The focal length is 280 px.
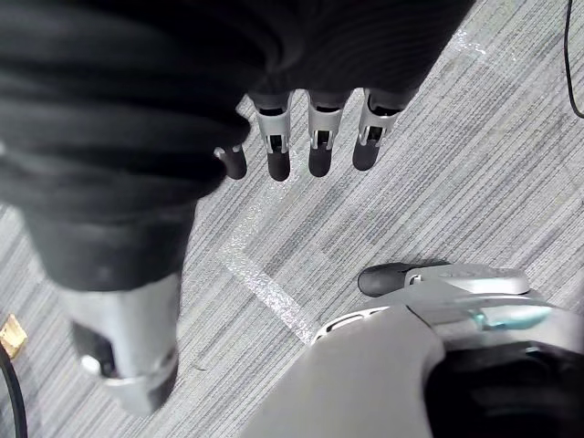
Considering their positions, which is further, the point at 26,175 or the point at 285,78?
the point at 285,78

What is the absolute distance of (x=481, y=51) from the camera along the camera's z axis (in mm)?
535

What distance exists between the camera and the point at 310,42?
0.219 feet

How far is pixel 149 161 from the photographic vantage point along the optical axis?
47mm

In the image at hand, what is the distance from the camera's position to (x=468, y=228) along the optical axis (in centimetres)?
54.0

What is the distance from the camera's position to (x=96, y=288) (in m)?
0.07

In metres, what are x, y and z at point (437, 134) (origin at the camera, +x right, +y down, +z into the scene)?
(0.302, -0.190, 0.545)

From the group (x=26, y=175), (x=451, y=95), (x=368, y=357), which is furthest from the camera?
(x=451, y=95)

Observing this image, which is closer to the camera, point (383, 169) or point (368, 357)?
point (368, 357)

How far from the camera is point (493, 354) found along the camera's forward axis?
0.209ft

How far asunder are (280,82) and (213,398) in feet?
2.40

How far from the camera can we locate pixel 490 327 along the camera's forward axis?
7.6cm

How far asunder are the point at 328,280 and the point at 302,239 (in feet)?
0.34

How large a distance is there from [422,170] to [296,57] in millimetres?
556

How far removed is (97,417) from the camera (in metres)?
0.70

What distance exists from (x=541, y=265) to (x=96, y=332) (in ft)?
2.29

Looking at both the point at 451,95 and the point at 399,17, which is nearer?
the point at 399,17

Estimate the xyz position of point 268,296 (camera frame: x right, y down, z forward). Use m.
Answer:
(-0.036, 0.146, 0.610)

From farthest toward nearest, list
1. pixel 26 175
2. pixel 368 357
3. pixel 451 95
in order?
1. pixel 451 95
2. pixel 368 357
3. pixel 26 175

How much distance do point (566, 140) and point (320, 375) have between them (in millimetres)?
716

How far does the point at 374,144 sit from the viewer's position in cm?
21.3

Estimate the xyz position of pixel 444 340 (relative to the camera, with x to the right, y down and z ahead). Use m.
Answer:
(0.044, 0.030, 0.075)

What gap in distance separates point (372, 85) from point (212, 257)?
0.58 meters
